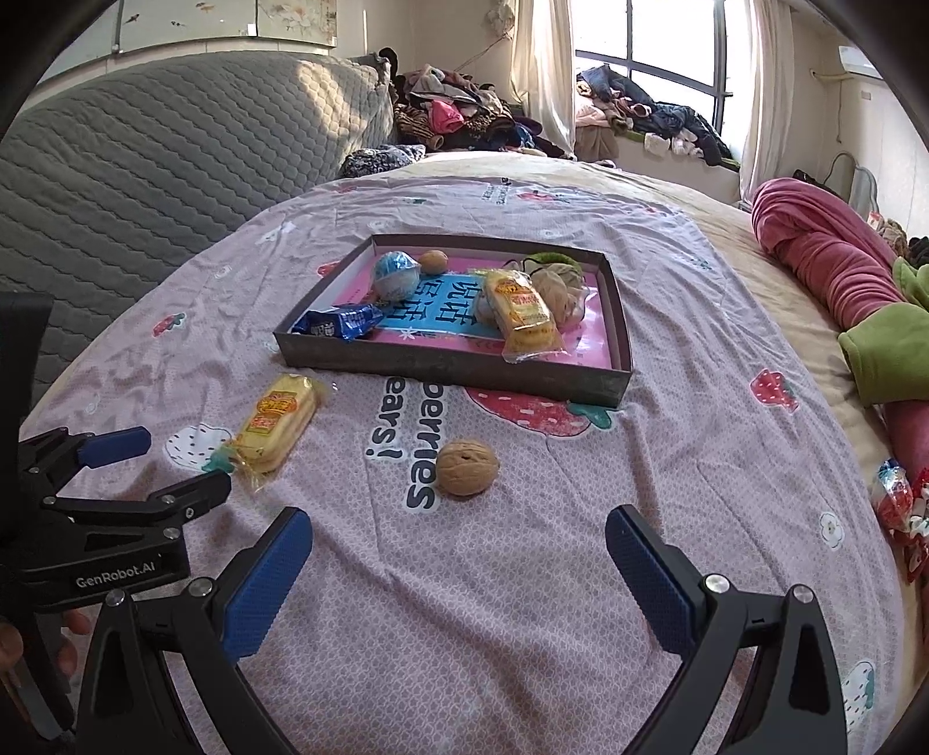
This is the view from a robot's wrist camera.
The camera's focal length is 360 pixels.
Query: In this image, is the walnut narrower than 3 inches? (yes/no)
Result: yes
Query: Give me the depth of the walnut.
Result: around 7.5 inches
